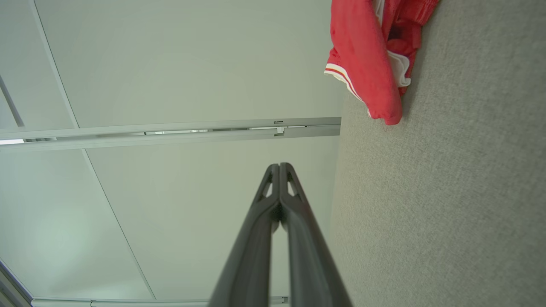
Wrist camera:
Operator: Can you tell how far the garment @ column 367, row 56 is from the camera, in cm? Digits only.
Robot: 16.8
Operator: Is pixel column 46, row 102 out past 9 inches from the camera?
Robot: Yep
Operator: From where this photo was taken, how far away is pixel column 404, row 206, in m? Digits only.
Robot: 0.187
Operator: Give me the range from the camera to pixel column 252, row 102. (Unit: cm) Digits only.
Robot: 46.6
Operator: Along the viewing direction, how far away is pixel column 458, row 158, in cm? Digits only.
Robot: 13.4
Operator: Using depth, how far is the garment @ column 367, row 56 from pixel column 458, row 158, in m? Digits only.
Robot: 0.100
